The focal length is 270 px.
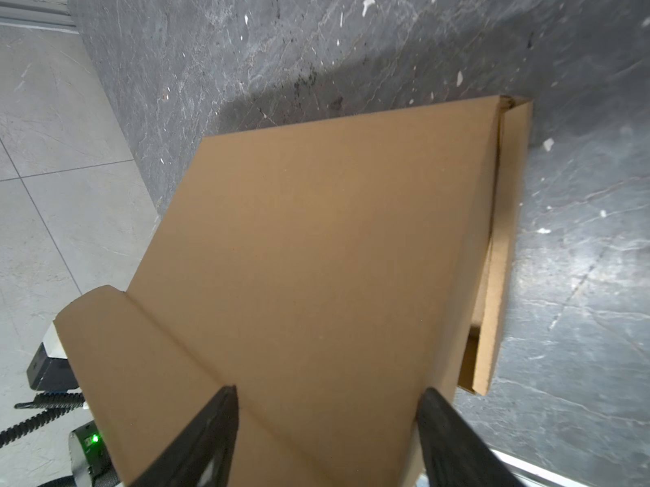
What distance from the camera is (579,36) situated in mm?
127

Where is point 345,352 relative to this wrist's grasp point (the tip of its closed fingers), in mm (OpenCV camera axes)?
(6, -10, 14)

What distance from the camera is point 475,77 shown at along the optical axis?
15.9 cm

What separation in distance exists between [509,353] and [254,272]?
197mm

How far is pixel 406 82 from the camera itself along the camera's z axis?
0.184 m

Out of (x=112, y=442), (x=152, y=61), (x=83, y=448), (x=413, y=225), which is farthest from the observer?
(x=152, y=61)

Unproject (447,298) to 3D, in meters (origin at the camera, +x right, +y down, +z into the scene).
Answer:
(0.045, 0.019, 0.098)

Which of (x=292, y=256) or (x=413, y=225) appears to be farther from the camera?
(x=292, y=256)

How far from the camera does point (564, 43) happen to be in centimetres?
13.1

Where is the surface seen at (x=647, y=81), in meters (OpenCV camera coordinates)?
(0.144, -0.067, 0.119)

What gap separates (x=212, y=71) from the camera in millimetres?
315

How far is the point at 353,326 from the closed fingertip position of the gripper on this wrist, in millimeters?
27

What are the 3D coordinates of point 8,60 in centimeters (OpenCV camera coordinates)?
(-60.6, -32.9, 53.8)

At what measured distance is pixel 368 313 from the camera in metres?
0.111

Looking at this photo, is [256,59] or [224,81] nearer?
[256,59]

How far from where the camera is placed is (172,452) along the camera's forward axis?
0.217ft

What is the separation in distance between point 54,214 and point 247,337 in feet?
2.197

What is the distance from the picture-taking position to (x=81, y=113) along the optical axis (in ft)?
1.990

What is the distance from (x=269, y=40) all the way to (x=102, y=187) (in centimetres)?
58.4

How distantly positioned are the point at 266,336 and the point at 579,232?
182mm

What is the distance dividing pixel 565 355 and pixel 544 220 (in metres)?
0.089

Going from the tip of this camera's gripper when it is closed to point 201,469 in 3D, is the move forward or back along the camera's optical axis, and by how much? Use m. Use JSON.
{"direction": "back", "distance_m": 0.025}

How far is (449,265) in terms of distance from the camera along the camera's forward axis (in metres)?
0.102

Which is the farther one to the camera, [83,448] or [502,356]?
[83,448]

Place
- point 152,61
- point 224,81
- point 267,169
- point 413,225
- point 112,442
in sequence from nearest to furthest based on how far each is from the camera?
1. point 413,225
2. point 112,442
3. point 267,169
4. point 224,81
5. point 152,61

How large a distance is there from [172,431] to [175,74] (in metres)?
0.398

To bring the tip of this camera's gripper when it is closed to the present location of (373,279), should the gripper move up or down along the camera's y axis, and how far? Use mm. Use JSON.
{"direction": "up", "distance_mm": 36}
